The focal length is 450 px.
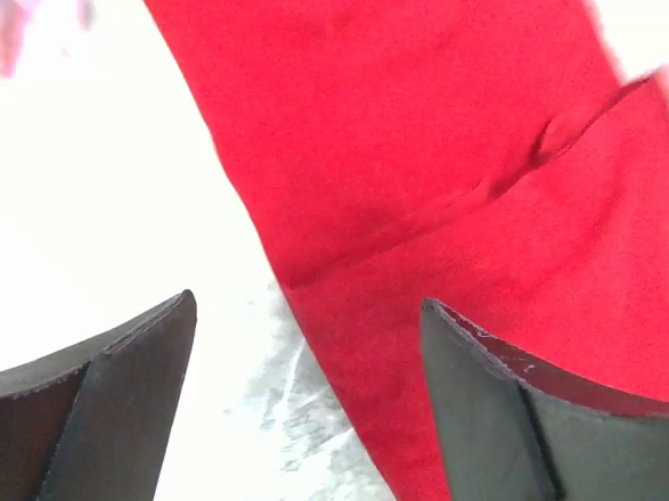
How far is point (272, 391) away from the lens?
24.8 cm

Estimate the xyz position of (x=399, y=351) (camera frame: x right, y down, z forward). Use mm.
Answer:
(38, 59, 261)

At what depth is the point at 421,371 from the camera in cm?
26.4

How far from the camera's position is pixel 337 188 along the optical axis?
258 mm

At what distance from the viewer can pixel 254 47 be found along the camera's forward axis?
0.252 meters

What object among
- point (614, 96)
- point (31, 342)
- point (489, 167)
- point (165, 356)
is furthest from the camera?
point (614, 96)

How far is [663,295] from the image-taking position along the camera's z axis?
303mm

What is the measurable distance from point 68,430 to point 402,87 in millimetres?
250

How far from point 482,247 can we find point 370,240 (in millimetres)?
71

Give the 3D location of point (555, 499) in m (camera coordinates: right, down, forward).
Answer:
(0.033, 0.037, 0.066)

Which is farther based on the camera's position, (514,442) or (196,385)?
(196,385)

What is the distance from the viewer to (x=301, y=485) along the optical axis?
249 mm

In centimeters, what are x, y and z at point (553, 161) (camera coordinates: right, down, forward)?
(14.0, -5.7, 28.8)

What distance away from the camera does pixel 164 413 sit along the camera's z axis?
120 millimetres

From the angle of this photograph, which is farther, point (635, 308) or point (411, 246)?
point (635, 308)

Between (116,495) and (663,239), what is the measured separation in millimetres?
351

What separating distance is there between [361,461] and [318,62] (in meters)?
0.234

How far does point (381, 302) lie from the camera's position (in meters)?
0.259

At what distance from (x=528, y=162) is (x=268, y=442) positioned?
23.2 centimetres

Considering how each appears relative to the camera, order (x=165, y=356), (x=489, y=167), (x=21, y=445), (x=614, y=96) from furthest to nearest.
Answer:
(x=614, y=96) > (x=489, y=167) > (x=165, y=356) > (x=21, y=445)

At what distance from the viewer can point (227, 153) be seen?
248 mm

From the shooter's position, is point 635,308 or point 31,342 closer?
point 31,342

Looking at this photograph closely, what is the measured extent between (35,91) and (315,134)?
0.489 ft
